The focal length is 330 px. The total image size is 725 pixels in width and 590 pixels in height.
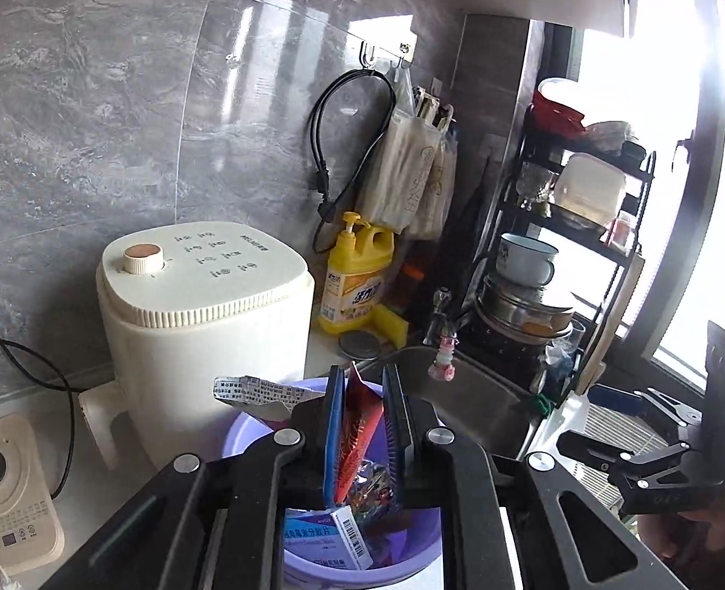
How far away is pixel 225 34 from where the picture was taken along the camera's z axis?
0.946ft

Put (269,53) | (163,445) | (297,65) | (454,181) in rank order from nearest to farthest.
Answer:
(163,445)
(269,53)
(297,65)
(454,181)

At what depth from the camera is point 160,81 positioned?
267 millimetres

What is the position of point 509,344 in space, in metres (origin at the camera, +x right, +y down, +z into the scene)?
(0.302, 0.102, 0.624)

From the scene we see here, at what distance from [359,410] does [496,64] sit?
782 millimetres

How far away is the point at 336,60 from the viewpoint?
0.425 meters

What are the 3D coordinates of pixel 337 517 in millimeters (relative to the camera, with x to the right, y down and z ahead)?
(-21, 186, 229)

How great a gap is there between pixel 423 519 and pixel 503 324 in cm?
46.1

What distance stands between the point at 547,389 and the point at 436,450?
0.635 metres

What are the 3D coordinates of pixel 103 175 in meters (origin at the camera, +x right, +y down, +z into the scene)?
(-0.297, -0.136, 0.272)

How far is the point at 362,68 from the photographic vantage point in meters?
0.467

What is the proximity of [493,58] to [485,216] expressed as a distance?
38.5cm

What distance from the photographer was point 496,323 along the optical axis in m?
0.632

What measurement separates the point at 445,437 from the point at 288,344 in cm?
23.0

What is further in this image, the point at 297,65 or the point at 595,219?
the point at 595,219

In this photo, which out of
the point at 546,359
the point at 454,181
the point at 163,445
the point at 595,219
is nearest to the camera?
the point at 163,445

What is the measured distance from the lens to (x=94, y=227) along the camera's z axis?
28.9 centimetres

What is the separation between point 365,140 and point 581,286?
59.1cm

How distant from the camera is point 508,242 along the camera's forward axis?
25.56 inches

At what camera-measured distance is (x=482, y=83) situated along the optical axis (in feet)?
1.985

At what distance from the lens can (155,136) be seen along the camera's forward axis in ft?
0.984

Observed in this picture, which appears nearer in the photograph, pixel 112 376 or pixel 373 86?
pixel 112 376
